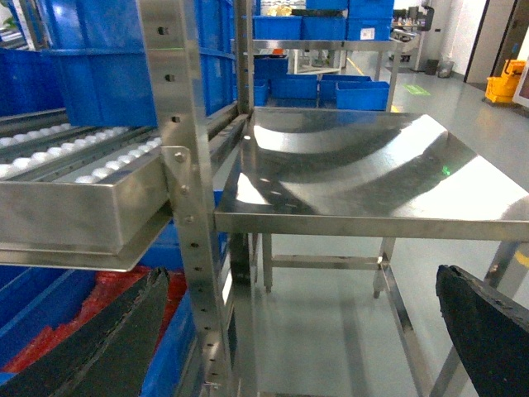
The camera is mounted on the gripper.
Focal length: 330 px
Do you know how far the fingertips are from the rack post at (186, 207) (cm)? Answer in JSON.
Answer:
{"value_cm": 39.3}
